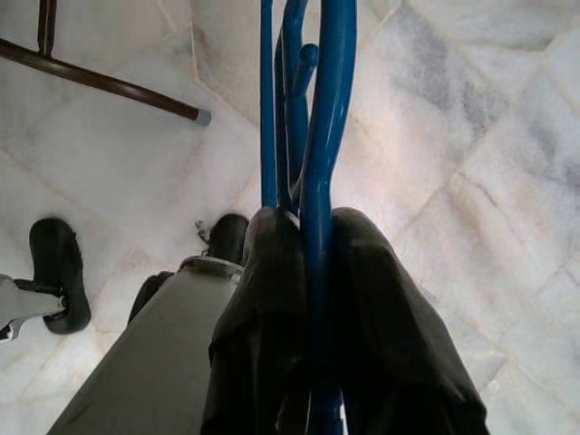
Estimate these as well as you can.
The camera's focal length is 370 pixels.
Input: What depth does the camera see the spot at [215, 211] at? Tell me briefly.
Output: Seen from the camera, the spot at [215, 211] lies at a depth of 626 millimetres.
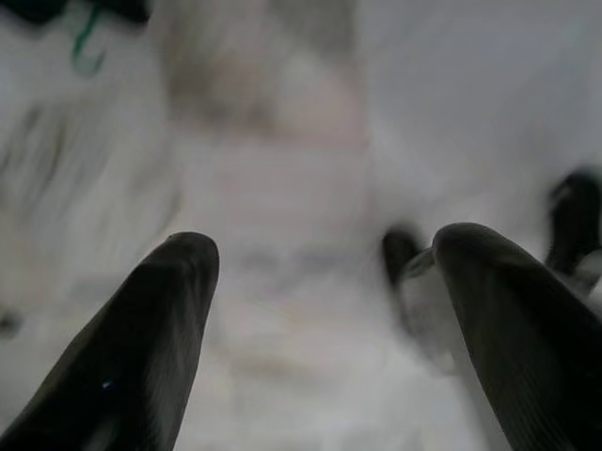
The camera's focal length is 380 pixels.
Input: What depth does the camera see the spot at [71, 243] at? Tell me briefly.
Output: Seen from the camera, the spot at [71, 243] lies at a depth of 756 millimetres.
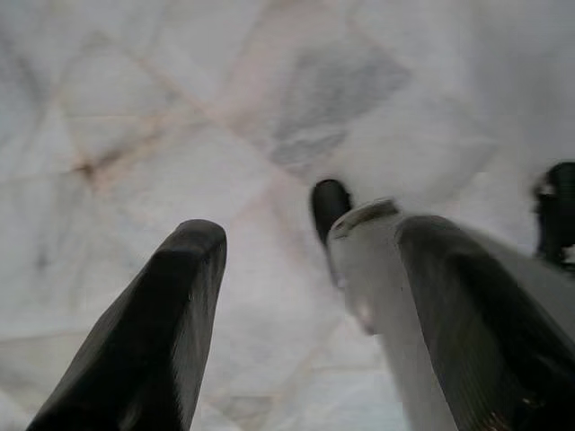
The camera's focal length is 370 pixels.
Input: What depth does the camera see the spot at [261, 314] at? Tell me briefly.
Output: Seen from the camera, the spot at [261, 314] lies at a depth of 650 millimetres.
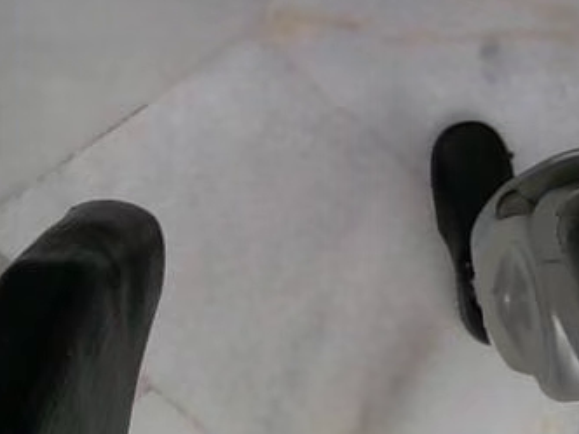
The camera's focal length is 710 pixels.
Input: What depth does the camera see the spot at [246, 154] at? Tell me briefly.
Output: Seen from the camera, the spot at [246, 154] lies at a depth of 642 millimetres.
